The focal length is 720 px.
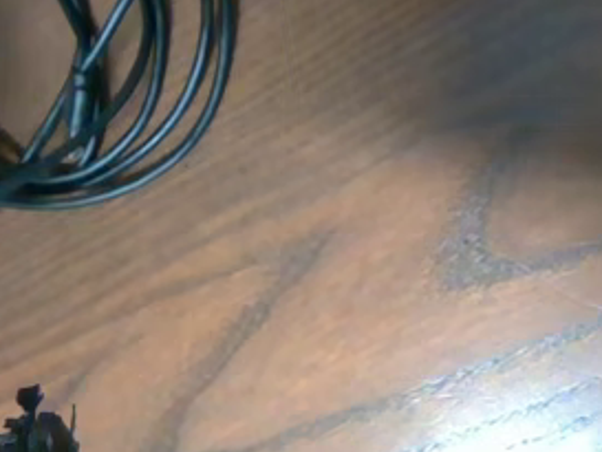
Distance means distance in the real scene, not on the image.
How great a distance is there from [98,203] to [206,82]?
2.59 inches

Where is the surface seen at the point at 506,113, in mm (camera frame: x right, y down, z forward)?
(71, -39, 237)

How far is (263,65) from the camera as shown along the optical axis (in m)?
0.275

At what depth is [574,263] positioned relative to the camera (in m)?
0.227

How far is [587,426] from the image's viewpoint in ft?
0.734

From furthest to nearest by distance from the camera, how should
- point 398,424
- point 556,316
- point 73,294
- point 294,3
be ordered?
point 73,294 > point 294,3 > point 398,424 > point 556,316

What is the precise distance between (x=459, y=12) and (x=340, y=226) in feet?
0.286

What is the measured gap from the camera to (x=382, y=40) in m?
0.256

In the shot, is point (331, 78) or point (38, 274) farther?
point (38, 274)

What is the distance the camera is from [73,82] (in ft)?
0.969

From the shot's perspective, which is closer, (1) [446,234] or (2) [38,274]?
(1) [446,234]

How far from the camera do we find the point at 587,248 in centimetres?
22.5

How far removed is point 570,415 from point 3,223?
239mm

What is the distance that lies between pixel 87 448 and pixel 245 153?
0.437ft

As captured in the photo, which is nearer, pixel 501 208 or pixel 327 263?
pixel 501 208

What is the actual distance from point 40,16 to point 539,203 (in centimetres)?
22.1

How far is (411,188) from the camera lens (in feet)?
0.821

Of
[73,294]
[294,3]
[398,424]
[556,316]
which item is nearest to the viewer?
[556,316]

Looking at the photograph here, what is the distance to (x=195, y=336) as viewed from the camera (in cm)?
28.3

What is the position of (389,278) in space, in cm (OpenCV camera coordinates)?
(3.2, 1.9, 25.2)

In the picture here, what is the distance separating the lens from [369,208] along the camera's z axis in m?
0.256

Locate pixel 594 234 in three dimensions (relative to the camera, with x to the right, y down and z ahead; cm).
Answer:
(9.7, 0.3, 22.4)

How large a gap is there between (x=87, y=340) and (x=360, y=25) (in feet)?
0.539
